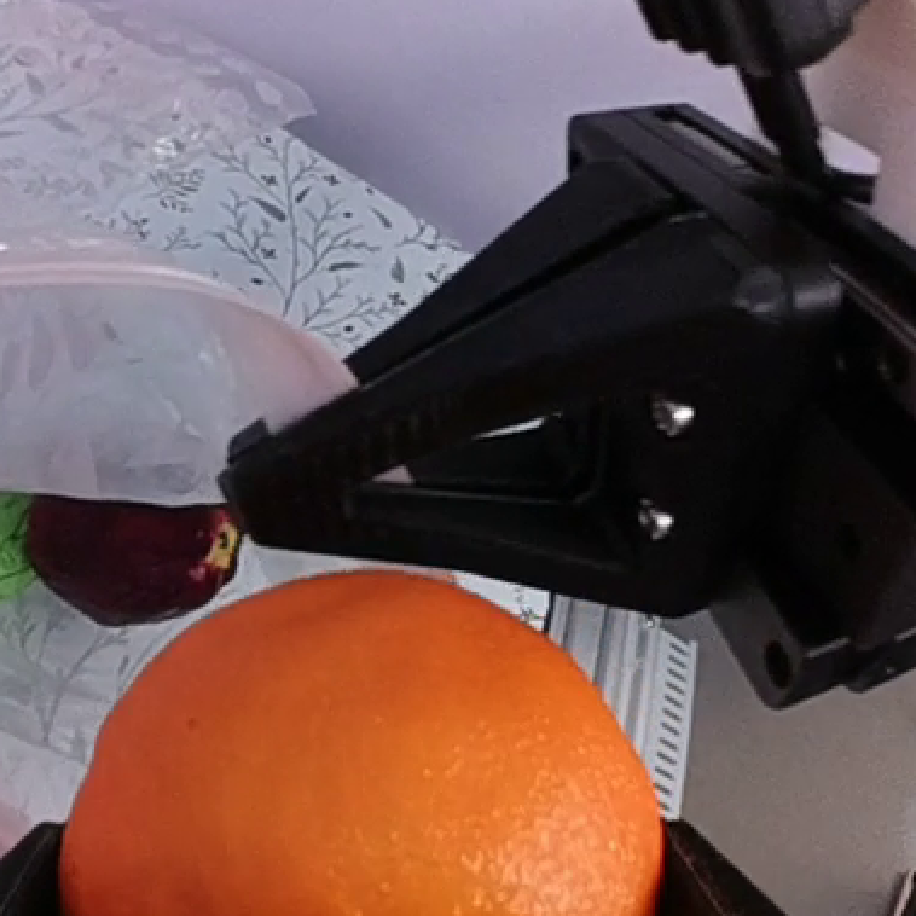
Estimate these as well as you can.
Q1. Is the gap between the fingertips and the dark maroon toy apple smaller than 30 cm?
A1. yes

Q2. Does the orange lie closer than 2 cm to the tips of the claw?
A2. no

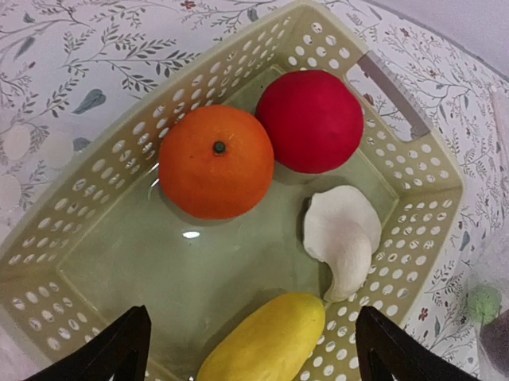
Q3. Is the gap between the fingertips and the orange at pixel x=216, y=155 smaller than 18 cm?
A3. yes

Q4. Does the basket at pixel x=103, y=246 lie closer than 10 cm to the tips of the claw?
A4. no

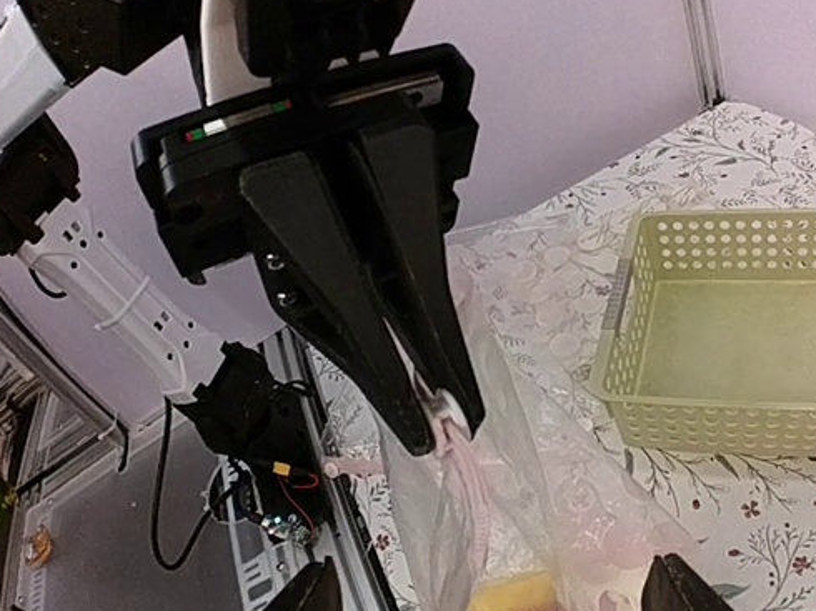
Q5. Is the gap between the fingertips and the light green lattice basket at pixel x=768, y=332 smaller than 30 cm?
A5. no

